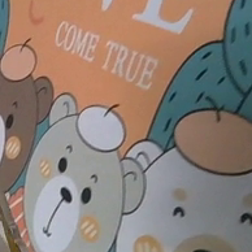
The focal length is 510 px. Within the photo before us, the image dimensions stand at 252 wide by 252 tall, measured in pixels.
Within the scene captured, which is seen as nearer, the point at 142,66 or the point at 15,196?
the point at 142,66

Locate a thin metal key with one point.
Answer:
[5, 212]

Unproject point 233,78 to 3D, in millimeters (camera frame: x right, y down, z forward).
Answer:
(21, -10, 107)

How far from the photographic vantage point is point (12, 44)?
0.173m

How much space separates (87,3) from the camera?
0.143m

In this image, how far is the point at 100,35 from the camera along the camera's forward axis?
0.138 m

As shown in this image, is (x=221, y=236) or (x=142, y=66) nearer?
(x=221, y=236)

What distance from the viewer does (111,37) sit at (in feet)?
0.443

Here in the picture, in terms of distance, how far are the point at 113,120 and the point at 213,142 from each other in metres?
0.031

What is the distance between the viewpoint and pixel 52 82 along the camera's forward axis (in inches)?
6.00

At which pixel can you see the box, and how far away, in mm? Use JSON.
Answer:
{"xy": [172, 51], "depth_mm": 119}

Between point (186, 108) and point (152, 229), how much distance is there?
2.8cm

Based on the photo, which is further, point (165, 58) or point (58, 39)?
point (58, 39)

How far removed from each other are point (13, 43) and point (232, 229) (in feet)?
0.336

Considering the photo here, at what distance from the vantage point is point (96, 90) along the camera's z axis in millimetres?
137

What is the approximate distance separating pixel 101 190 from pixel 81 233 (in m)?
0.014

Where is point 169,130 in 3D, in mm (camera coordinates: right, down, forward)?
(9, 1, 117)

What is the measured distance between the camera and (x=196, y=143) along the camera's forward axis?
4.38 inches

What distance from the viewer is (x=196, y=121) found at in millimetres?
112
